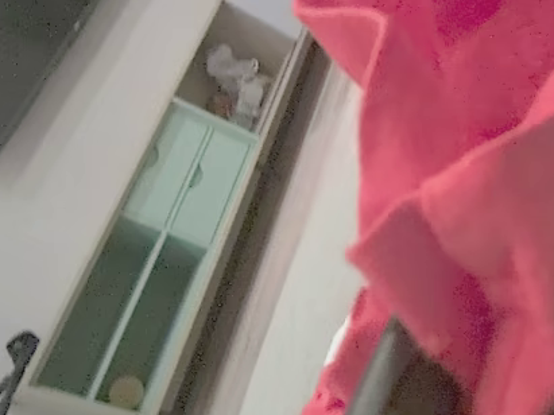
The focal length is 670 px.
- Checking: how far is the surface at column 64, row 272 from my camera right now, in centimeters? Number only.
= 242.0
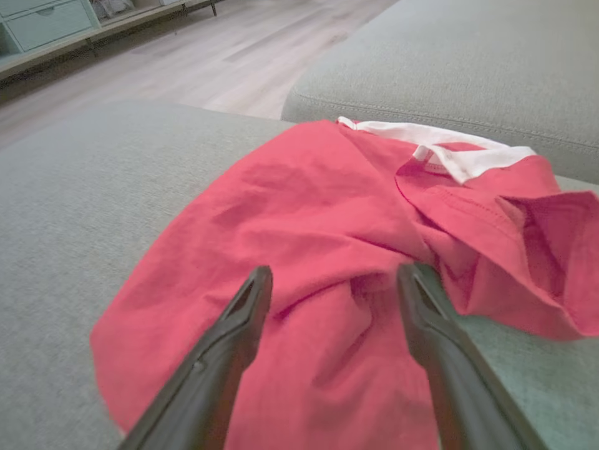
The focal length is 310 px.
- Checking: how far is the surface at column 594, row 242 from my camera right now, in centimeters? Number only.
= 11.8
